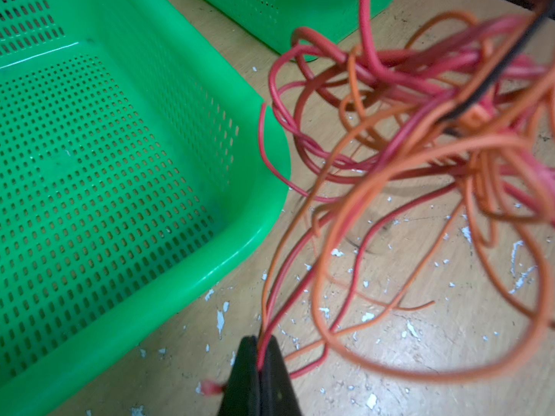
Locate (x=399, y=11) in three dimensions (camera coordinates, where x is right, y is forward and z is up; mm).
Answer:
(166, 367, 254)

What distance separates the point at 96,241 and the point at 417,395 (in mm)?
253

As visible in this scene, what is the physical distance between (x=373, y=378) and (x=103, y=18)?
1.272ft

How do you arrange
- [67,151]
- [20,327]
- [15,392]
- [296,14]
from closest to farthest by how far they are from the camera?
[15,392] < [20,327] < [67,151] < [296,14]

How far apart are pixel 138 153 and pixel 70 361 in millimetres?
179

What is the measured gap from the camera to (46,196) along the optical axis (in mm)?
198

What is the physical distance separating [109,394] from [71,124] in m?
0.222

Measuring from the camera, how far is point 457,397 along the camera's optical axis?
18.4 centimetres

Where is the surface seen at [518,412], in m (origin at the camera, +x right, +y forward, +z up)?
(0.157, 0.185, -0.126)

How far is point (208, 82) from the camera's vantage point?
0.159m

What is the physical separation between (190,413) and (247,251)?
0.118 meters

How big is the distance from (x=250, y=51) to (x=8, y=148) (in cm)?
26.6

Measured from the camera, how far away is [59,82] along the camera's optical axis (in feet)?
0.812

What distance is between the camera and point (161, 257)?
191mm

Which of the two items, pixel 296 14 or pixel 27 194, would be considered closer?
pixel 27 194

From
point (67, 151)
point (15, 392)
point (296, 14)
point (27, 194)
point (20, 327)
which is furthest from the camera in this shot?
point (296, 14)

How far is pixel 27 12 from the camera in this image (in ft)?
0.768

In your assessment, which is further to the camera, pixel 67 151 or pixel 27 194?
pixel 67 151

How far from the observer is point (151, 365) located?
16.8 cm

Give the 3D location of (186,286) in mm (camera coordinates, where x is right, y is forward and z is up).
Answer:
(-39, 108, -32)

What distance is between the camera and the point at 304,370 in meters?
0.178

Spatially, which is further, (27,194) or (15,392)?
(27,194)

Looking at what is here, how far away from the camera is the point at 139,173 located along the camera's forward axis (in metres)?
0.217
